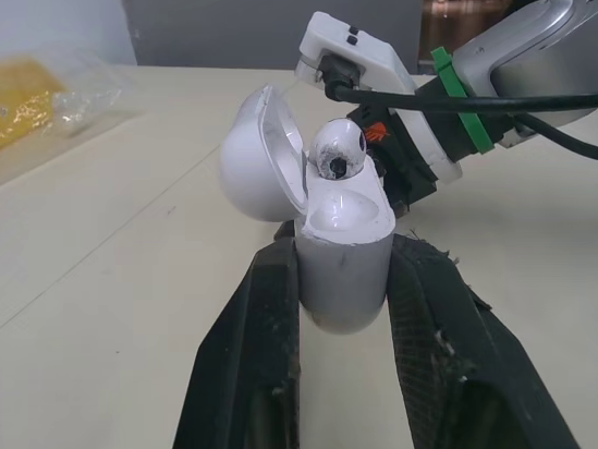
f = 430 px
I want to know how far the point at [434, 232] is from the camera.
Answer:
Roughly 0.261 m.
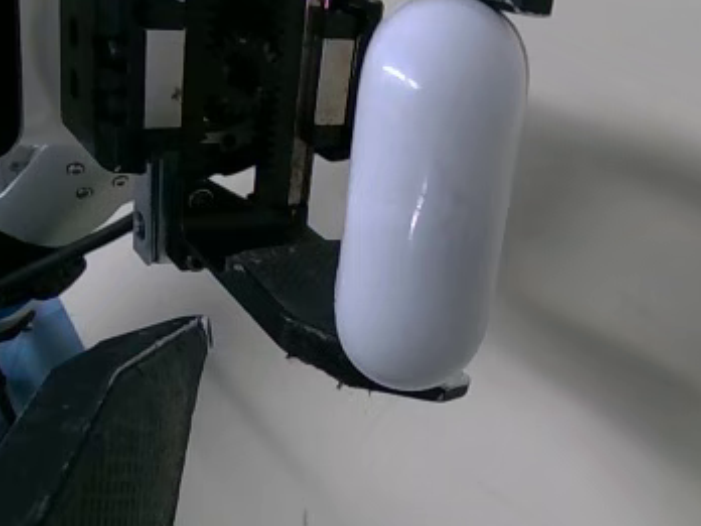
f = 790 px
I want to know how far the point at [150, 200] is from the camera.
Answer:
Roughly 0.166 m.
